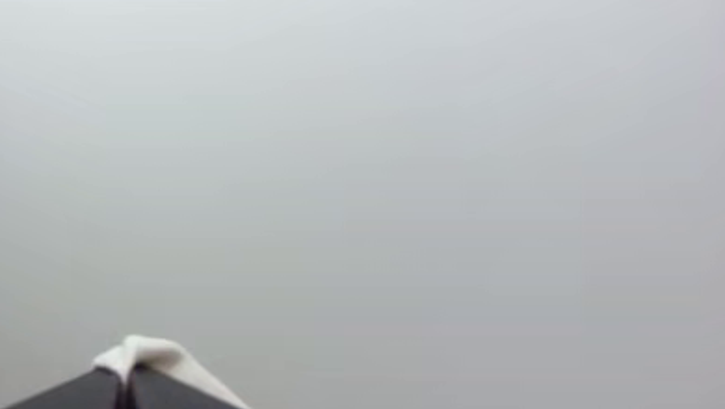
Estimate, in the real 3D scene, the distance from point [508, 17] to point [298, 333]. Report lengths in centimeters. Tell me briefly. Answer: The vector from point [508, 17] to point [298, 333] has a length of 38.9 cm.
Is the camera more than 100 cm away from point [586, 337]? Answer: no
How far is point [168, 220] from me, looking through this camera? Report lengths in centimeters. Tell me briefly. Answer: The distance from the camera to point [168, 220] is 59.4 cm.
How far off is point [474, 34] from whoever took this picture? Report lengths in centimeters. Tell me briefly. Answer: Relative to the camera, point [474, 34] sits at a depth of 65.2 cm.
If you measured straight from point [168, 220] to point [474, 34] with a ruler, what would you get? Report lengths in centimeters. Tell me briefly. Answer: Straight-line distance, point [168, 220] to point [474, 34]: 36.8 cm.
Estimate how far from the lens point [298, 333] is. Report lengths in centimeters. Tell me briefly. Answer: The z-distance from the camera to point [298, 333] is 57.6 cm.
